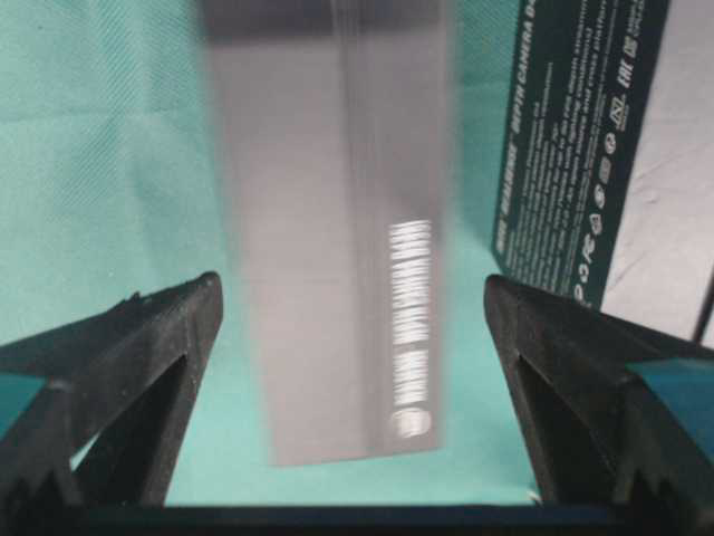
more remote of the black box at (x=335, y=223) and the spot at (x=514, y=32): spot at (x=514, y=32)
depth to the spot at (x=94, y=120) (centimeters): 23.5
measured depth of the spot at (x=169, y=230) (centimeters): 26.2
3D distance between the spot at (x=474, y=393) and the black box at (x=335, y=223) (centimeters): 19.0
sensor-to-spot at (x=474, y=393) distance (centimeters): 33.1
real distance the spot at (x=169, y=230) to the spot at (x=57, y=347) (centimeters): 15.4
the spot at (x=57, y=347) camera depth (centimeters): 11.1
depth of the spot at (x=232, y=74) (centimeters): 14.5
